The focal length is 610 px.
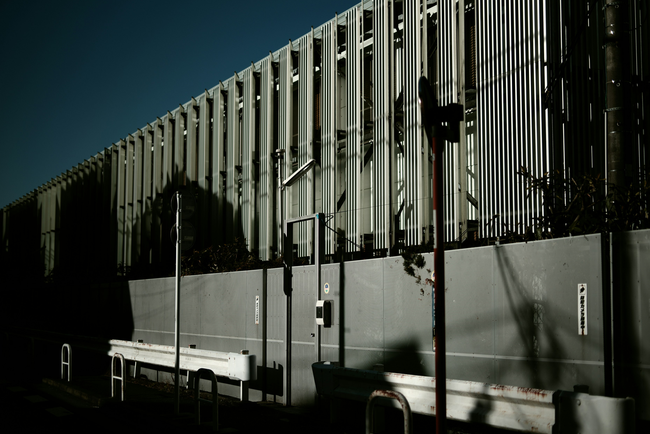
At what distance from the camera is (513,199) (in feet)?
41.6

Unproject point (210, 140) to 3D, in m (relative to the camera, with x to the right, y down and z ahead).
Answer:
(-4.62, -3.07, 24.62)

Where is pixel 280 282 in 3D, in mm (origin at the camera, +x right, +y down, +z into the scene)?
(-885, 1301, 12171)

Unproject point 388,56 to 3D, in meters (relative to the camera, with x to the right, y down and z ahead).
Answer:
(1.70, -4.29, 16.38)

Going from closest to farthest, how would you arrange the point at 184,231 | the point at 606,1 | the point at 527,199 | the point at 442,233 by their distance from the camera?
the point at 442,233
the point at 606,1
the point at 184,231
the point at 527,199

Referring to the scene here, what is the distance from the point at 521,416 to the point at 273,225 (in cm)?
1469

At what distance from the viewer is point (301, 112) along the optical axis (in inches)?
766

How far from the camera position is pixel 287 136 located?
65.5 feet

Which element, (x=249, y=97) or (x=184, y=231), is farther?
(x=249, y=97)

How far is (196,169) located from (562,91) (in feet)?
52.9

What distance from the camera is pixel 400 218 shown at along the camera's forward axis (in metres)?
15.7

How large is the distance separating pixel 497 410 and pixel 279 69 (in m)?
16.2

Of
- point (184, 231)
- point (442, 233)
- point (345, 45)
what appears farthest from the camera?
point (345, 45)

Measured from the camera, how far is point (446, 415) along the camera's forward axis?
19.7 ft

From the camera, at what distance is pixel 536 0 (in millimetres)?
12798

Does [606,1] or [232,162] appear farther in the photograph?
[232,162]

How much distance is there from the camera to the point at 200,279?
14891 mm

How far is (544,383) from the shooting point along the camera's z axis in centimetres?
725

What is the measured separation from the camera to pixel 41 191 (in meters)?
44.3

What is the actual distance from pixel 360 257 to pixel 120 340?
21.3 ft

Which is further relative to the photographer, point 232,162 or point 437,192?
point 232,162

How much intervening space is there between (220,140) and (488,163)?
40.8 feet

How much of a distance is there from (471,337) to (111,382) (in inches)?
320
